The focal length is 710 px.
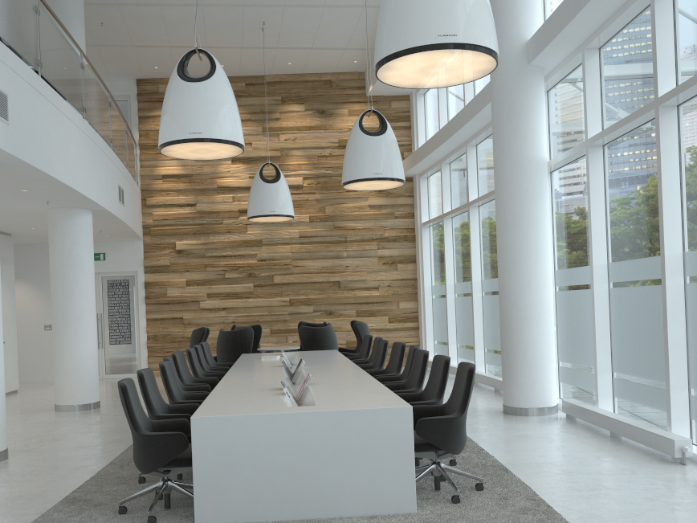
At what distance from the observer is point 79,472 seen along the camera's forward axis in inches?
251

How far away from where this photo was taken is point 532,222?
8823 mm

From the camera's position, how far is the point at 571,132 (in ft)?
29.7

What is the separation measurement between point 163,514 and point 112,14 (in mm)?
10268

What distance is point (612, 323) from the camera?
26.3 ft

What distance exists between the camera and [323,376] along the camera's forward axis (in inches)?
280

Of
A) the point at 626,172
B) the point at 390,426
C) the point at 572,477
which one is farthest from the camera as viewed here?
the point at 626,172

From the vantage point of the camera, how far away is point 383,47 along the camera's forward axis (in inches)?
196

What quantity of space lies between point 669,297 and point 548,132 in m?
3.90

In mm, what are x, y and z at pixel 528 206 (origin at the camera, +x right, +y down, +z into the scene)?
(2198, -661, 8832)

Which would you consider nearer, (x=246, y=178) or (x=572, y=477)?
(x=572, y=477)

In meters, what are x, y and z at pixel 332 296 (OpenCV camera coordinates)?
(-0.36, 0.80, 16.04)

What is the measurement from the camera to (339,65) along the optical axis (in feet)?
52.2

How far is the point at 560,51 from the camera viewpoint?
27.9ft

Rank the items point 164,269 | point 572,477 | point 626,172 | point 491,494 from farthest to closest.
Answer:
point 164,269 > point 626,172 > point 572,477 > point 491,494

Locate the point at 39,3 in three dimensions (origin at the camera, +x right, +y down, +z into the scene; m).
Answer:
(-4.74, -3.95, 11.04)

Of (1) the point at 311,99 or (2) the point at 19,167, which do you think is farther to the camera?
(1) the point at 311,99

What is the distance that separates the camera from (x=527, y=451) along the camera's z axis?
22.0 ft

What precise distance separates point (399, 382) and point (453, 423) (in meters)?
2.38

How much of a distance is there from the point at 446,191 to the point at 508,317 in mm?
5997

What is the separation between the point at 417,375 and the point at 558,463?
1.54m

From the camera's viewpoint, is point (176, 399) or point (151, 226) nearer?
point (176, 399)

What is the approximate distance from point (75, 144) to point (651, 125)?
6959 millimetres
